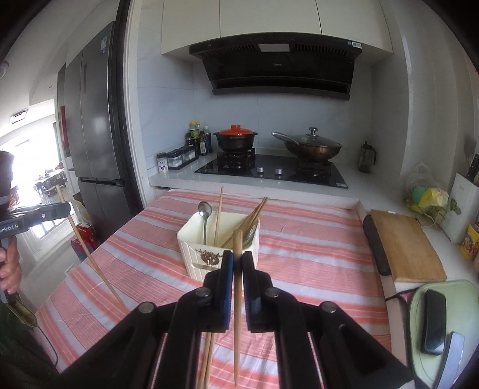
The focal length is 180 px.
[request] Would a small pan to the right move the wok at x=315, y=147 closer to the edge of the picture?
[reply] no
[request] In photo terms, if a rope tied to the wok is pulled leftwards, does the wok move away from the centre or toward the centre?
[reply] toward the centre
